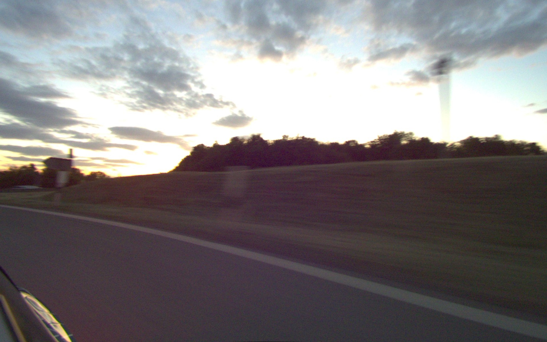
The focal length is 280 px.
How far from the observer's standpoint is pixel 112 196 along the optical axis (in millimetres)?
14752

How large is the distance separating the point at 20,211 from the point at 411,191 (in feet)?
49.2

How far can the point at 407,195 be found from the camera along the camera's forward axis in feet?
27.8

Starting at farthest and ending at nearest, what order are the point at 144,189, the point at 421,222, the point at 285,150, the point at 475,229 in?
the point at 285,150 → the point at 144,189 → the point at 421,222 → the point at 475,229

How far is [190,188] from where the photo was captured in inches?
531

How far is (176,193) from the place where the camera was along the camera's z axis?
1311 cm

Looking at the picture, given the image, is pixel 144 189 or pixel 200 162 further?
pixel 200 162

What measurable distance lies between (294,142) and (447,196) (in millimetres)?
70572

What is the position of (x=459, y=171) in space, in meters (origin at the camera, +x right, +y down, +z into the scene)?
(5.92, 0.05, 8.84)

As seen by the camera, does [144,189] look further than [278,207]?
Yes

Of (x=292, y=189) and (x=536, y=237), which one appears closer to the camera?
(x=536, y=237)

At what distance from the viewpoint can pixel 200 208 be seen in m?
10.9

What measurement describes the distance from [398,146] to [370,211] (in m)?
77.0

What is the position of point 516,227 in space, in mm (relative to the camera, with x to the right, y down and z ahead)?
(5139, 1171, 5912)

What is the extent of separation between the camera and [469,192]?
7.74 m

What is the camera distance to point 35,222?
29.0ft

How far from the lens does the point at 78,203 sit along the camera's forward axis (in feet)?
48.8

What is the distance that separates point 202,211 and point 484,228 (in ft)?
26.8

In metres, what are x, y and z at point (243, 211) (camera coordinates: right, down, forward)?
(-0.89, 1.37, 9.78)

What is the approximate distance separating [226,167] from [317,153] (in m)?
23.6

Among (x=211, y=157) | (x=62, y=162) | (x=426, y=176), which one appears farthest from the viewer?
(x=211, y=157)

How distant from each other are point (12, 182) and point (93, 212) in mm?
92268

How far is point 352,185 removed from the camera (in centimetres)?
1000
